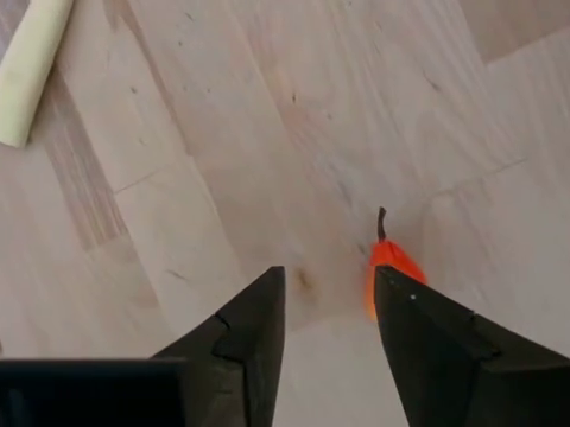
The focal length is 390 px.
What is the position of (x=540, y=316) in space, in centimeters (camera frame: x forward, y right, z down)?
(16.9, 11.6, 4.6)

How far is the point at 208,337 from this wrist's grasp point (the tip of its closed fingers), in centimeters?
5.1

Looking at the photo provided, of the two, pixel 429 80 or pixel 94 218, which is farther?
pixel 94 218

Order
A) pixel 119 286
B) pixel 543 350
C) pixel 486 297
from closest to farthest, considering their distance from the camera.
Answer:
pixel 543 350, pixel 486 297, pixel 119 286

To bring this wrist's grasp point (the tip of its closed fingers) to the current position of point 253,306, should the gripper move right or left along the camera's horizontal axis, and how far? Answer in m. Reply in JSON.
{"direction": "left", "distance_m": 0.019}

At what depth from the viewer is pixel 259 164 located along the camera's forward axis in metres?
0.186

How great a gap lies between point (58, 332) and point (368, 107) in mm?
199

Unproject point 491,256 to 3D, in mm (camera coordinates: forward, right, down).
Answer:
(172, 94, 20)

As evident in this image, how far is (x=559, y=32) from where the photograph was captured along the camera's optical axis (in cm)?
16.4

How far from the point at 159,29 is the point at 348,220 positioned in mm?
133

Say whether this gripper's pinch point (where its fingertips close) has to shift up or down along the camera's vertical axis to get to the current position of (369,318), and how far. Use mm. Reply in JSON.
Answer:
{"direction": "down", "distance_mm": 31}

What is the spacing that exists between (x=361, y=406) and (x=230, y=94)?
16.4 cm

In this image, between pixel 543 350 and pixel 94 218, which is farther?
pixel 94 218

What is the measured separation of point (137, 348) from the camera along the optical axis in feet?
0.654

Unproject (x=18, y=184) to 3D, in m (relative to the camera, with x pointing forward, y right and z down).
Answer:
(0.205, -0.143, -0.016)

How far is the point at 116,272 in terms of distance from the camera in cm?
19.9

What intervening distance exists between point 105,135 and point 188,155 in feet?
0.151

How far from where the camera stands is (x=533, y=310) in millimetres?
170

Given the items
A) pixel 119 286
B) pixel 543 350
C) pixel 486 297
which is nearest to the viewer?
pixel 543 350

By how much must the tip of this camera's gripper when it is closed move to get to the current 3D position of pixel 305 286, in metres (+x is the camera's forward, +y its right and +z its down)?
(0.076, -0.002, 0.016)

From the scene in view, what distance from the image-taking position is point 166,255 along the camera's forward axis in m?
0.195

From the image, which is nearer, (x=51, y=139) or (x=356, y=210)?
(x=356, y=210)

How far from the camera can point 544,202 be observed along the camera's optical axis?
167 millimetres

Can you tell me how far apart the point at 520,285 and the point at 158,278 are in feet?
0.569

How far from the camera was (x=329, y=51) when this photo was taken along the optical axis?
0.179 m

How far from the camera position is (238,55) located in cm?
18.5

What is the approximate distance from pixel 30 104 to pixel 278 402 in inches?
7.60
